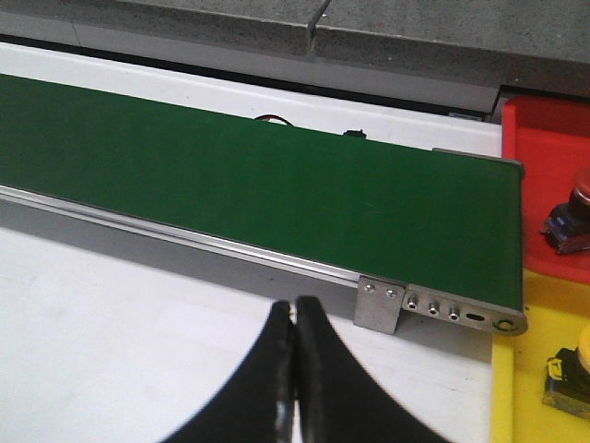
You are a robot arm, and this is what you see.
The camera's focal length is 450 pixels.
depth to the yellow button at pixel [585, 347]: 27.9 centimetres
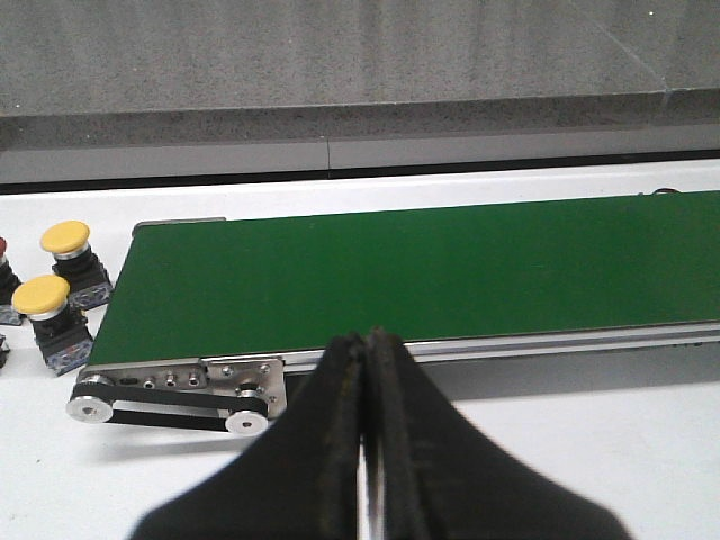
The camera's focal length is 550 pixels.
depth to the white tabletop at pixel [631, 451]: 38.5 centimetres
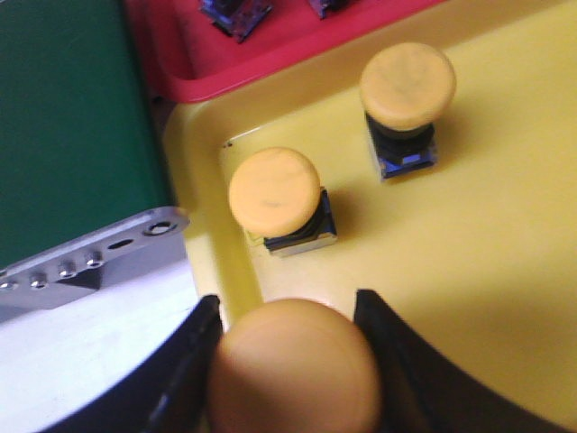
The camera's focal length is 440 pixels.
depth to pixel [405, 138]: 20.5 centimetres
